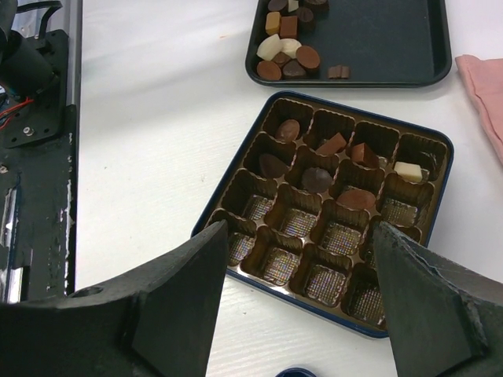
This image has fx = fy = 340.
- Is the chocolate at 317,180 positioned less than 0.3m from the arm's fingertips?
- yes
- Give me the fingertip distance to the tray at 273,255. In m, please.
- approximately 0.177m
